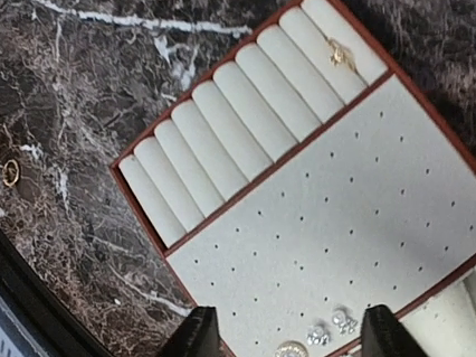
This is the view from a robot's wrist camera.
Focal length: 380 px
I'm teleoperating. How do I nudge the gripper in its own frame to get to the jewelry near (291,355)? Right: 0.001 meters, then down: 0.084 meters, then forward: 0.040 meters
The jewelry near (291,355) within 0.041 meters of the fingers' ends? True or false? False
